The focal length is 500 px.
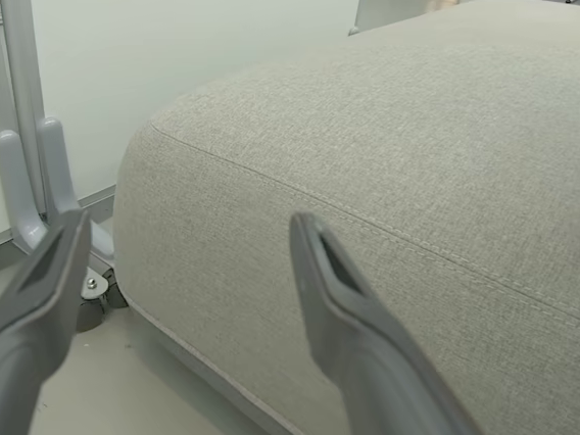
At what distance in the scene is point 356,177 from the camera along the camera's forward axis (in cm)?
40.7

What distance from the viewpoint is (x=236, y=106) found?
1.605ft

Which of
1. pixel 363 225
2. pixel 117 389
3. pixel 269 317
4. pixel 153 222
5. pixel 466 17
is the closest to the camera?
pixel 363 225

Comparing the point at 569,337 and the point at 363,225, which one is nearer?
the point at 569,337

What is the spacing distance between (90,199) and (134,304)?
32.5 centimetres

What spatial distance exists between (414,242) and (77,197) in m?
0.603

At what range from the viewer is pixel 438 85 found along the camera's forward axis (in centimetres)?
54.6

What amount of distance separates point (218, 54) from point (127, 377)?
0.626 meters

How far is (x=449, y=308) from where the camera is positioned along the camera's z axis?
1.154ft

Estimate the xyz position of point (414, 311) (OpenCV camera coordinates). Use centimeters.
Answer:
(8.0, 6.2, 36.0)

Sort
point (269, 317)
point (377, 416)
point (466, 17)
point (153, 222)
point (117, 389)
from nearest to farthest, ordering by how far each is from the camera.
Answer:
point (377, 416) < point (269, 317) < point (153, 222) < point (117, 389) < point (466, 17)

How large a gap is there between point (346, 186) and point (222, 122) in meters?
0.143

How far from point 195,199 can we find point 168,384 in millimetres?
289

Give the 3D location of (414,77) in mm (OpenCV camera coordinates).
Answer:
(128, -149, 563)

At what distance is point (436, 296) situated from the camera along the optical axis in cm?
35.5

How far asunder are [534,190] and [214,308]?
0.881 feet

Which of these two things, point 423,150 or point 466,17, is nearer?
point 423,150

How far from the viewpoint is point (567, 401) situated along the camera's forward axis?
32.7cm

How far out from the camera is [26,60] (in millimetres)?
622

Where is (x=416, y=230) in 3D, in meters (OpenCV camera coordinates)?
(0.085, 0.008, 0.374)

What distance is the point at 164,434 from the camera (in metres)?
0.559

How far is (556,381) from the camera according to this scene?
0.329 m

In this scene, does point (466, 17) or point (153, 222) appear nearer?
point (153, 222)
